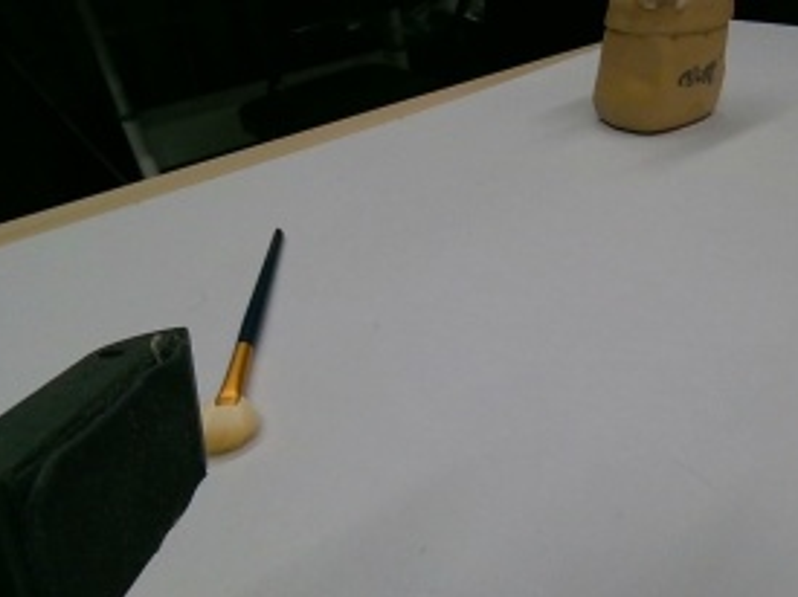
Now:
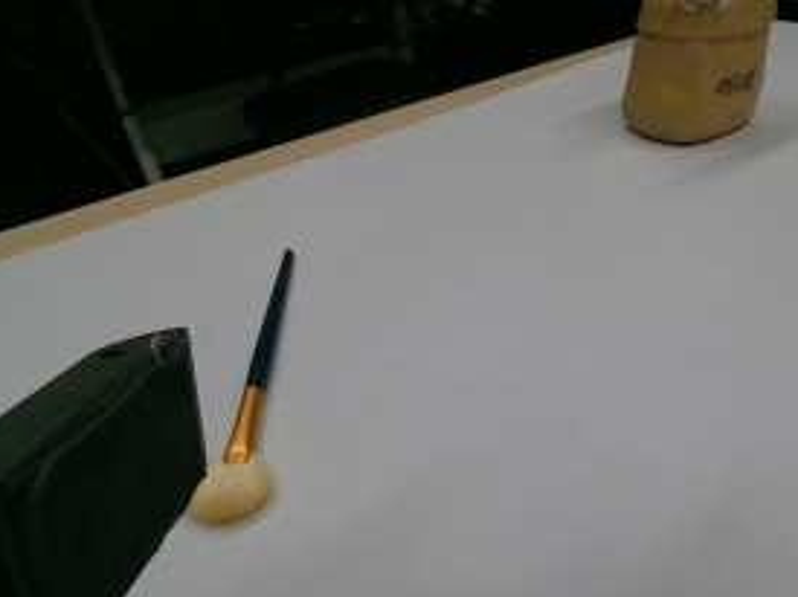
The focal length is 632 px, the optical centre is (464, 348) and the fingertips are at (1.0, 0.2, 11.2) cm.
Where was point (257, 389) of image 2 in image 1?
[247, 345]
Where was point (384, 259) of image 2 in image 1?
[368, 237]
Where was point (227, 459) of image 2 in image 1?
[218, 402]
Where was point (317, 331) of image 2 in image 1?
[304, 299]
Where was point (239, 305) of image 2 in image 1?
[231, 280]
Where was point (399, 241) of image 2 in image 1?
[382, 222]
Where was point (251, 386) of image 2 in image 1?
[241, 342]
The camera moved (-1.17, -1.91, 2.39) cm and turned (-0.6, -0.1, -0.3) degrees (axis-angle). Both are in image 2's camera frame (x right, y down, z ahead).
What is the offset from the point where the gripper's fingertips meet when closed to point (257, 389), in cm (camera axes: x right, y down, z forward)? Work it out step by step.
Match in image 1: (247, 345)
Lens distortion: small
Without the rotation = (247, 345) rotated by (0.6, 0.1, 0.3) degrees = (248, 337)
Disparity in y = 337 − 389 = -52 px
Pixels from centre = 337 − 348 = -11 px
Depth = (focal length × move down − pixels from centre × move ahead) ÷ disparity = (632 × (-1.91) − (-11) × 2.39) ÷ (-52) = (-1207.12 − (-26.29)) ÷ (-52) = -1180.83 ÷ (-52) = 22.7 cm
Right of the camera = (x − centre x) × depth ÷ focal length = (257 − 464) × 22.7 ÷ 632 = -7.4 cm
Down from the camera = (y − centre y) × depth ÷ focal length = (389 − 348) × 22.7 ÷ 632 = 1.5 cm
Offset = (right, down, depth) − fingertips = (-7.4, 1.5, 22.7) − (1.0, 0.2, 11.2) = (-8.4, 1.3, 11.5) cm
Between the fingers? no
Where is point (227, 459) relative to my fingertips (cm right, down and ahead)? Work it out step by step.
Match in image 1: (218, 402)
Lens distortion: small
Without the rotation = (218, 402) rotated by (0.6, 0.1, 0.3) degrees = (219, 394)
Disparity in y = 394 − 459 = -65 px
Pixels from centre = 394 − 348 = 46 px
Depth = (focal length × move down − pixels from centre × move ahead) ÷ disparity = (632 × (-1.91) − 46 × 2.39) ÷ (-65) = (-1207.12 − 109.94) ÷ (-65) = -1317.06 ÷ (-65) = 20.3 cm
Right of the camera = (x − centre x) × depth ÷ focal length = (227 − 464) × 20.3 ÷ 632 = -7.6 cm
Down from the camera = (y − centre y) × depth ÷ focal length = (459 − 348) × 20.3 ÷ 632 = 3.6 cm
Offset = (right, down, depth) − fingertips = (-7.6, 3.6, 20.3) − (1.0, 0.2, 11.2) = (-8.6, 3.4, 9.1) cm
Between the fingers? no
